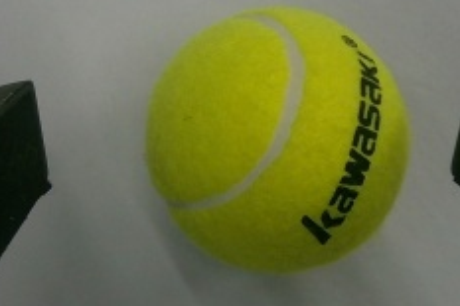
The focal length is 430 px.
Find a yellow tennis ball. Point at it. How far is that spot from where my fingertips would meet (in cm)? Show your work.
Where the fingertips would meet: at (252, 129), depth ≈ 11.2 cm
Yellow tennis ball: at (279, 123), depth ≈ 8.3 cm
Ahead = object depth - fingertip depth = 8.3 - 11.2 = -2.9 cm
Right of the fingertips ≈ 0.3 cm
Down from the fingertips ≈ -0.3 cm
Total distance = √(ahead² + right² + down²) = √((-2.9)² + 0.3² + (-0.3)²) = 2.9 cm
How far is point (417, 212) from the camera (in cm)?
14.3
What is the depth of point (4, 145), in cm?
7.7
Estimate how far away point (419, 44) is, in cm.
15.2
